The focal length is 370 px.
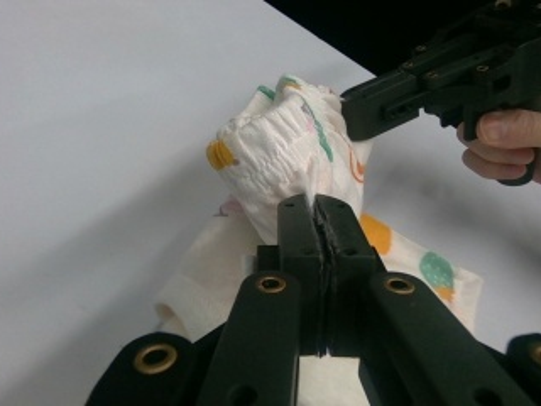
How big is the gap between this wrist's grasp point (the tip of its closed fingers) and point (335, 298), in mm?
44

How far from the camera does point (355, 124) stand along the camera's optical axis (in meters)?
0.191

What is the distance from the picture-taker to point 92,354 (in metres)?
0.131

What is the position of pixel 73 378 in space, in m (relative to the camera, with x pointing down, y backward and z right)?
(0.059, -0.124, -0.066)

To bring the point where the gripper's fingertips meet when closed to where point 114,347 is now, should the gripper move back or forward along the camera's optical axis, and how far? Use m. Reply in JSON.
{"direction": "forward", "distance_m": 0.021}

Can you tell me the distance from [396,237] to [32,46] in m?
0.260

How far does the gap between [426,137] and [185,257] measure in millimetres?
283

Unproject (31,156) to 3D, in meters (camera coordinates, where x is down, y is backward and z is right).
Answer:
(-0.022, -0.177, -0.114)

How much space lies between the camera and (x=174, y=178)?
201 mm

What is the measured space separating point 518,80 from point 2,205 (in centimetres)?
24.3

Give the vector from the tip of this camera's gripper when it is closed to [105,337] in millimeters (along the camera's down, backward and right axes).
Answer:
(42, -23, -73)

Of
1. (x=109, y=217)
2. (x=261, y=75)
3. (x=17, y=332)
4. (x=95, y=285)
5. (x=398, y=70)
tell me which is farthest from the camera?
(x=261, y=75)

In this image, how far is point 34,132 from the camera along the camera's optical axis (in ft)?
0.615

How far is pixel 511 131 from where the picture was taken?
19.8 cm

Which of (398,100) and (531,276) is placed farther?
(531,276)

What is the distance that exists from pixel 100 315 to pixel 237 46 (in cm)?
27.5

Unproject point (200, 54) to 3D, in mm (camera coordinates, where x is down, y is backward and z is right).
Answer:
(-122, -302, -57)

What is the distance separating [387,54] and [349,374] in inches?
17.81

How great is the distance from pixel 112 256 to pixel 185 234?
3.4 centimetres

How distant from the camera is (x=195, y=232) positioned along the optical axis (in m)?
0.181

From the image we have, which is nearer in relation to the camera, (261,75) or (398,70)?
(398,70)

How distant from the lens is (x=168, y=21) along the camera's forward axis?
0.322m

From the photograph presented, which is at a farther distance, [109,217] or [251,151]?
[109,217]

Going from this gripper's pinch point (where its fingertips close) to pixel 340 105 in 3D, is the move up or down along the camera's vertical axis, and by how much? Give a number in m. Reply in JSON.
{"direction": "up", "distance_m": 0.057}

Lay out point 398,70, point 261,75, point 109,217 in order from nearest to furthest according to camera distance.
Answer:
point 109,217 → point 398,70 → point 261,75

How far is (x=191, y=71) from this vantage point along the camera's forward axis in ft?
0.922

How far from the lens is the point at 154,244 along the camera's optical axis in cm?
16.9
